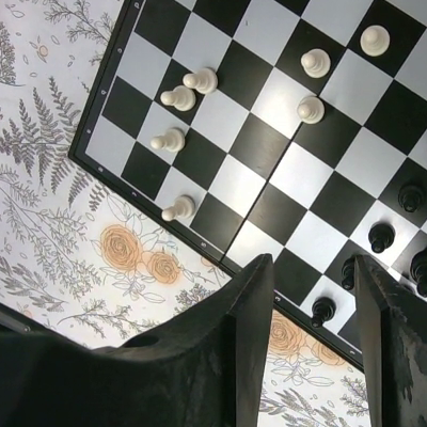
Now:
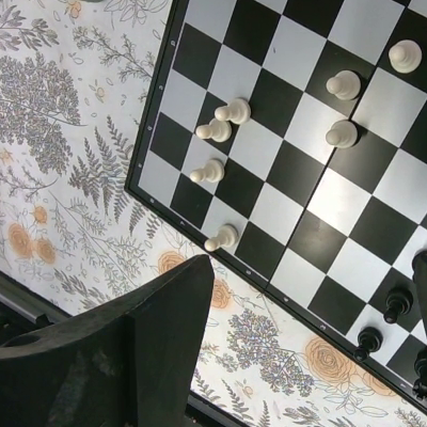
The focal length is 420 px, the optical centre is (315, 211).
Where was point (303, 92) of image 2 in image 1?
[273, 67]
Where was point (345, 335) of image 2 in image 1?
[299, 306]
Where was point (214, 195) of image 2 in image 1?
[171, 166]
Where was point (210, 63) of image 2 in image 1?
[177, 30]
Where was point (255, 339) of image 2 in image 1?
hidden
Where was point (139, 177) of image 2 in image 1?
[87, 144]
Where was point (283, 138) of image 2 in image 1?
[249, 110]
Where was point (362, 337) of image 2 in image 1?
[317, 307]
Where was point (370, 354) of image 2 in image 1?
[324, 323]
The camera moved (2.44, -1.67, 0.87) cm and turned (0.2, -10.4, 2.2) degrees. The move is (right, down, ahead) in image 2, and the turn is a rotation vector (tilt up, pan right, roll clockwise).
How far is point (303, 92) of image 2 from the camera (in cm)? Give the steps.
Same point in image 1: (273, 67)
Lens distortion: small
With the camera's turn undone = (273, 67) rotated by (-0.2, 10.4, -2.2) degrees = (344, 69)
Shift in x = 344 - 303 = 41 px
Pixels from centre = 344 - 315 = 29 px
Depth = (focal length * move right - pixels from centre * move ahead) / shift = (420 * 2.44 - 29 * 0.87) / 41 = (1024.8 - 25.23) / 41 = 999.57 / 41 = 24.4 cm
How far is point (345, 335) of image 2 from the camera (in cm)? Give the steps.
Same point in image 1: (299, 306)
Lens distortion: small
With the camera's turn undone = (299, 306) rotated by (-0.2, 10.4, -2.2) degrees = (379, 308)
Shift in x = 379 - 345 = 34 px
Pixels from centre = 379 - 315 = 64 px
Depth = (focal length * move right - pixels from centre * move ahead) / shift = (420 * 2.44 - 64 * 0.87) / 34 = (1024.8 - 55.68) / 34 = 969.12 / 34 = 28.5 cm
